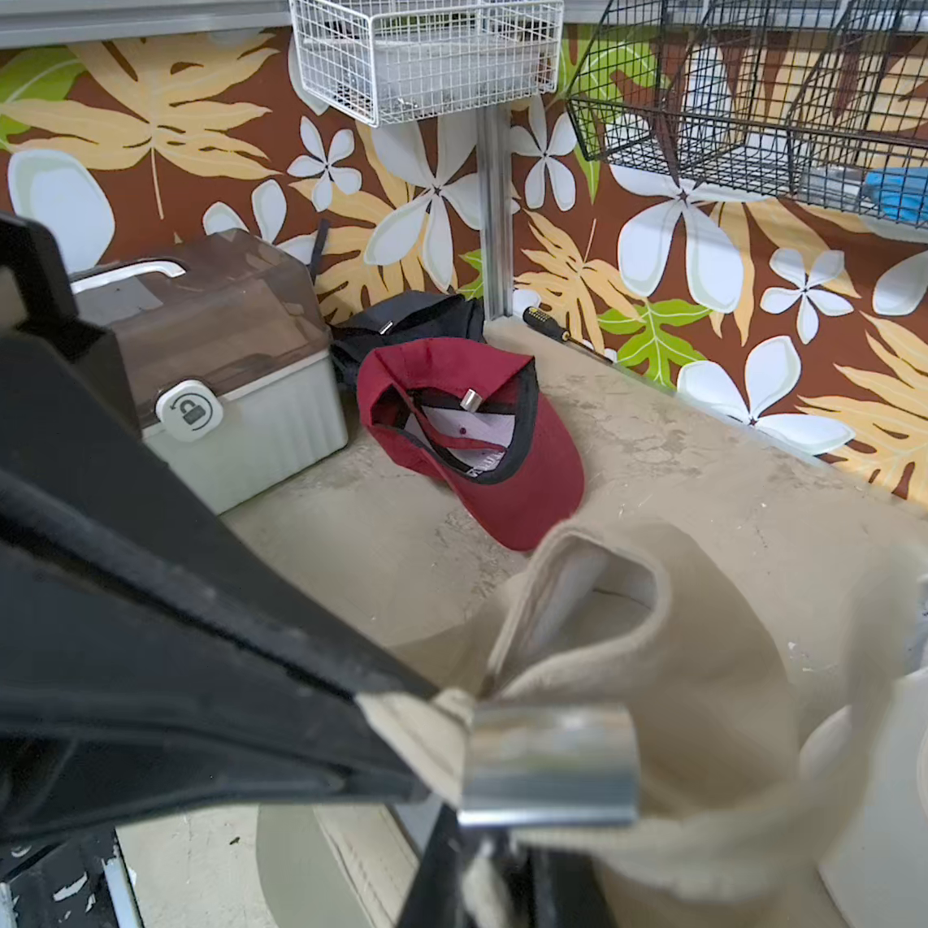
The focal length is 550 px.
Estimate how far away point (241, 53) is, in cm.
58.1
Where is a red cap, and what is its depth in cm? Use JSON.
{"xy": [460, 418], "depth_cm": 61.9}
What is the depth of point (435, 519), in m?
0.588
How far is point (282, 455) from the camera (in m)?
0.617
